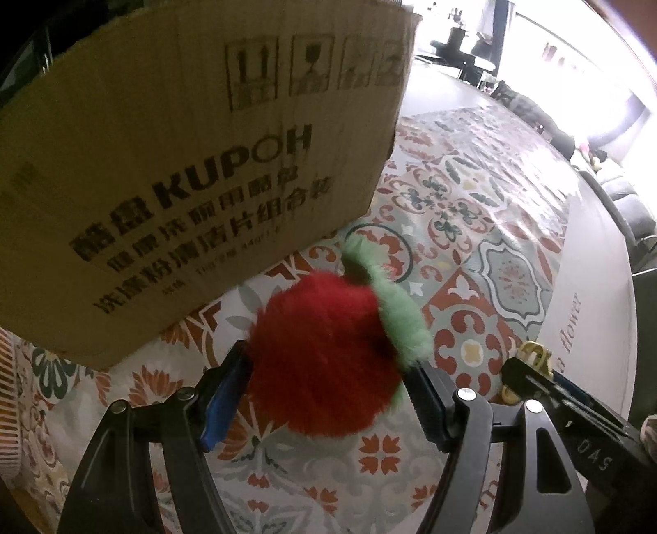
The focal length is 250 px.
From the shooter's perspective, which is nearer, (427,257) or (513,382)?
(513,382)

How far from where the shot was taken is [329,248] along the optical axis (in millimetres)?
177

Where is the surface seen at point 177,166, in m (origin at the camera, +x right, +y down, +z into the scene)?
(-0.048, -0.037, 0.066)

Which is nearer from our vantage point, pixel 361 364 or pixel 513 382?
pixel 361 364

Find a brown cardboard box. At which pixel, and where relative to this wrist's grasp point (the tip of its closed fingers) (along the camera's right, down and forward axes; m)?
(172,172), offset (-0.050, -0.070, -0.064)

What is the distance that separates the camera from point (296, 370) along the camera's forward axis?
0.276 ft

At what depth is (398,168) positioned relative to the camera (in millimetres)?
232

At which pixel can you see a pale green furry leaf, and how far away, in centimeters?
[400,318], 8.5 centimeters

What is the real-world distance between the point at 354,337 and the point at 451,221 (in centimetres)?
17.3

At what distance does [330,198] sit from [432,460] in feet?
0.563

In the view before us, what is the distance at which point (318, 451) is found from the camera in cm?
11.6

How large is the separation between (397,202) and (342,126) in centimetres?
12.3

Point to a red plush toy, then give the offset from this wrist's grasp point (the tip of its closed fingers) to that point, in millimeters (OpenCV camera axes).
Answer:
(325,357), offset (0, -8, -47)

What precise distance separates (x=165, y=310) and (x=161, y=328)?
1.9 cm

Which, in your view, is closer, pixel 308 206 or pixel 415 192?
pixel 308 206

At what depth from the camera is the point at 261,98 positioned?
65 millimetres

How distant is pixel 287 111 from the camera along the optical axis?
75 millimetres

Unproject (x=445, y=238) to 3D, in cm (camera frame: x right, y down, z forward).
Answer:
(10.1, -3.4, 19.4)

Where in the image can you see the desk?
(591, 295)

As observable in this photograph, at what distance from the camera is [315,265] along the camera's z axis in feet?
0.556

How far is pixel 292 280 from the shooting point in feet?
0.534
